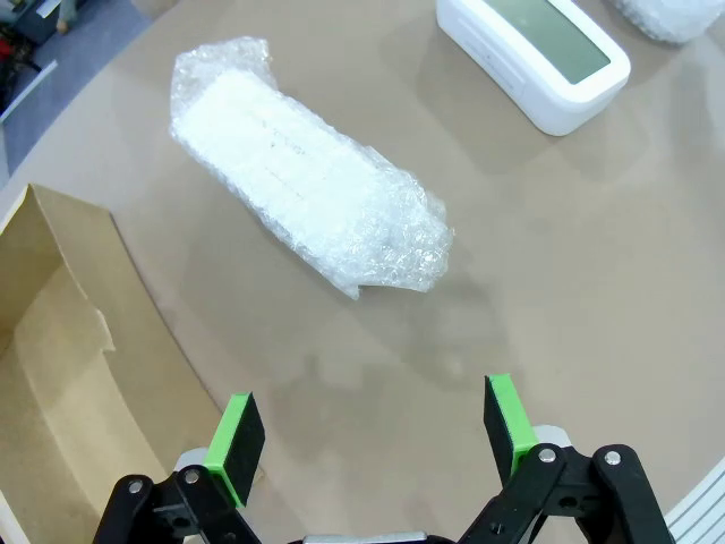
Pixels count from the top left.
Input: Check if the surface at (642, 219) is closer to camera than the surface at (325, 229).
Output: no
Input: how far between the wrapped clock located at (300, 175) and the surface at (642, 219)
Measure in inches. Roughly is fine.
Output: approx. 9 inches
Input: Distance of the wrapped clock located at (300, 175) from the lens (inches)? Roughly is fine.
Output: approx. 7 inches
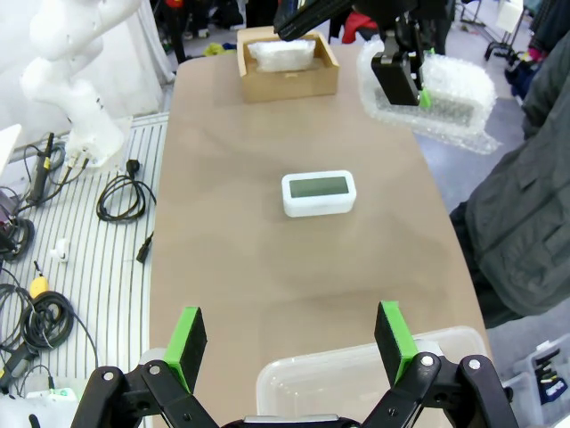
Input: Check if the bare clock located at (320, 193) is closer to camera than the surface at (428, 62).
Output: no
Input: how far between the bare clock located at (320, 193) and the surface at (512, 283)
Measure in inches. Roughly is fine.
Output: approx. 19 inches
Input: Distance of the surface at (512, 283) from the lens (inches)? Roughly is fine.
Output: approx. 23 inches
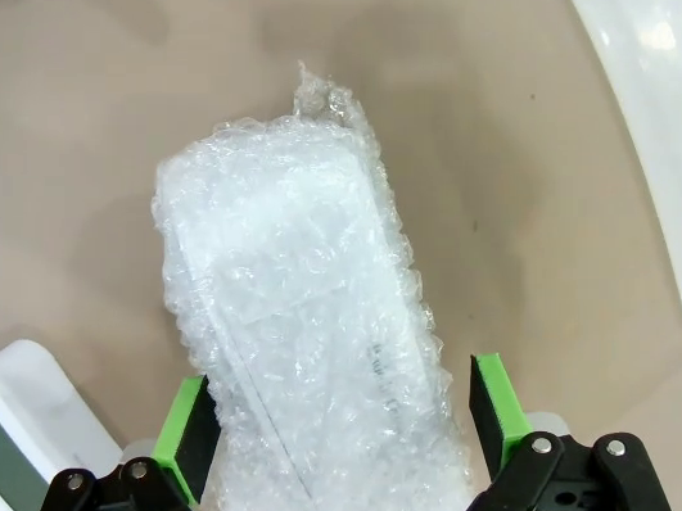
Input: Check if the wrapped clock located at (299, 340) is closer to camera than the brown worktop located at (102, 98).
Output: yes
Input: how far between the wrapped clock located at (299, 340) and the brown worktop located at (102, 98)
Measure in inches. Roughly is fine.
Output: approx. 5 inches
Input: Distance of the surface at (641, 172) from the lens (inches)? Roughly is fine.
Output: approx. 7 inches
